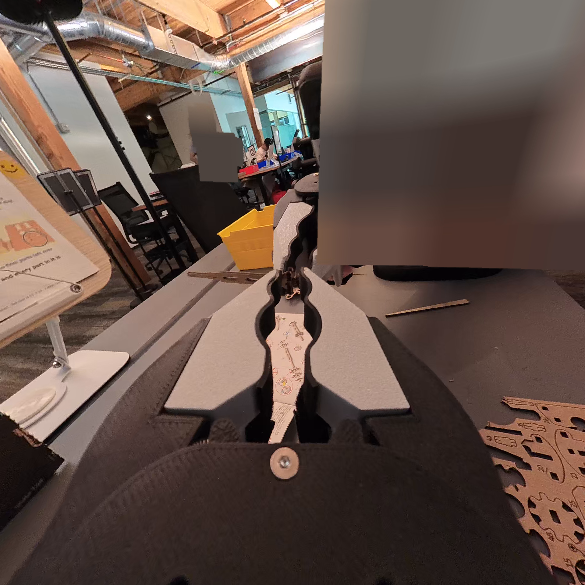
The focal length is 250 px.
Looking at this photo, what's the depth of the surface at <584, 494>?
0.151 m
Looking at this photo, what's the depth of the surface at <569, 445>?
0.172 m
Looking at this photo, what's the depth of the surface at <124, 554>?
0.040 m
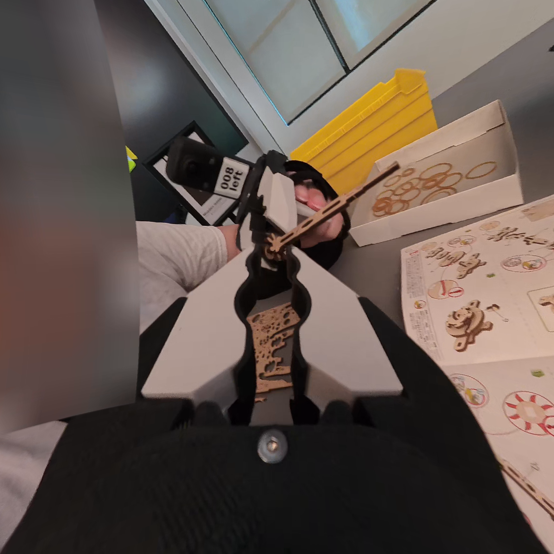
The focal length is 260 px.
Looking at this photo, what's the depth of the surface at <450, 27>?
1.912 m
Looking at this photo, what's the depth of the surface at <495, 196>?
0.238 m
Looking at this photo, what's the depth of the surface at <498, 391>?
0.158 m
